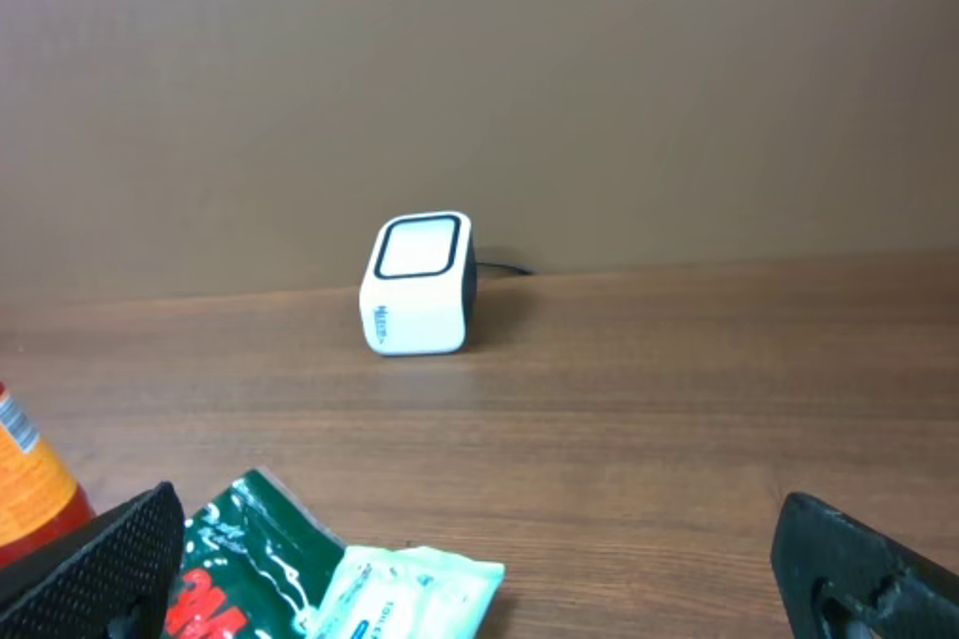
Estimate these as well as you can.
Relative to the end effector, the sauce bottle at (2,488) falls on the left.
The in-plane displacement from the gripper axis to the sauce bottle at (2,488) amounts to 24.6 centimetres to the left and 14.9 centimetres down.
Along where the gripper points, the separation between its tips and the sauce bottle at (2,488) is 17.0 centimetres.
